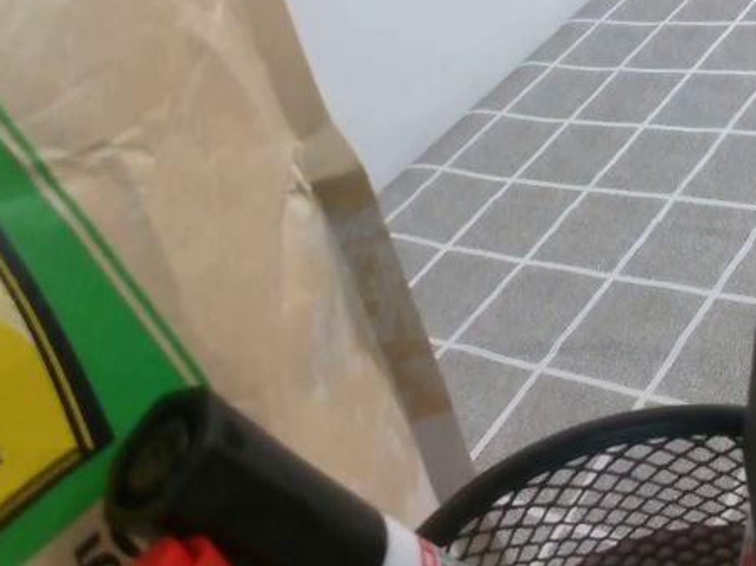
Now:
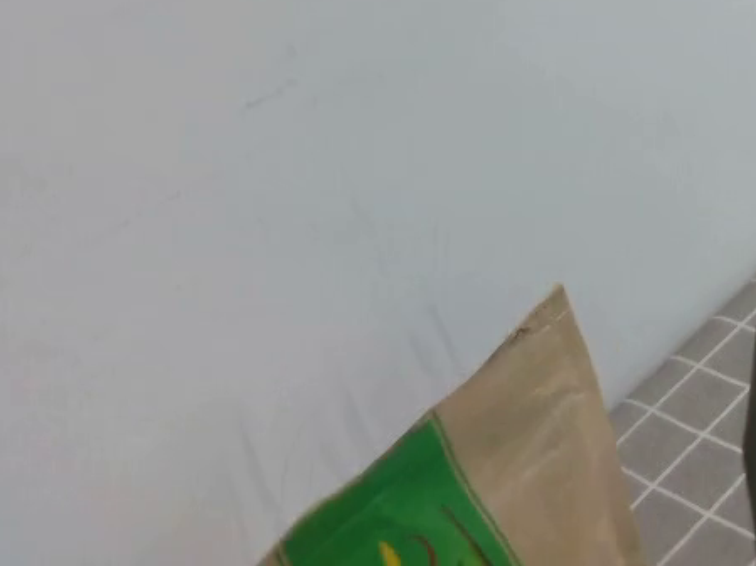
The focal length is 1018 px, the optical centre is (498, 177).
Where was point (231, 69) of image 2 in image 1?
out of view
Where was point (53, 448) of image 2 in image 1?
out of view
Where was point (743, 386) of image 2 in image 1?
[559, 122]
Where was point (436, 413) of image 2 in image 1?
out of view
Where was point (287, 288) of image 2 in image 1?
out of view
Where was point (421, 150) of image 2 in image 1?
out of view
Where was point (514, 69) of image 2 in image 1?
out of view
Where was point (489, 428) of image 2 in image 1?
out of view
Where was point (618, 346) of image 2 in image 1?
[392, 88]
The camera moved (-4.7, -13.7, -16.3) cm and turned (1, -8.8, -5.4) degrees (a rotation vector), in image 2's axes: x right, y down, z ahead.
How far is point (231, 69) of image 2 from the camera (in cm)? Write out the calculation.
Match in image 1: out of view, so can't triangulate
Estimated depth ≈ 43.0 cm
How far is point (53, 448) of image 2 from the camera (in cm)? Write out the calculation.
Match in image 1: out of view, so can't triangulate
Estimated depth ≈ 41.4 cm
